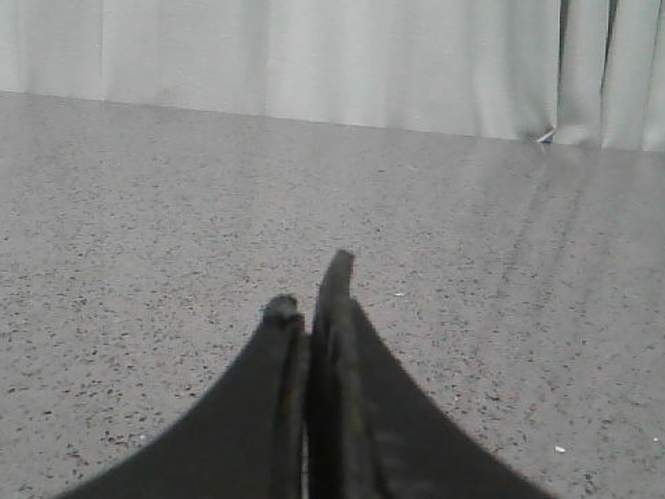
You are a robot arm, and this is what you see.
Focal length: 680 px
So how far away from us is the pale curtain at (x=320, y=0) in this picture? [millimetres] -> 726 millimetres
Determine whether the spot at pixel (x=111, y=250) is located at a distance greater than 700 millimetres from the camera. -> no
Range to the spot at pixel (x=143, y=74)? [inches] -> 29.5 inches
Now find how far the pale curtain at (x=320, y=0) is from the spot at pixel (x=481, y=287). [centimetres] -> 44.5 centimetres
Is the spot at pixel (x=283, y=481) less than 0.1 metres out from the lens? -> yes
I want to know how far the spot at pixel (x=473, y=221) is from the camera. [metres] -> 0.517 metres
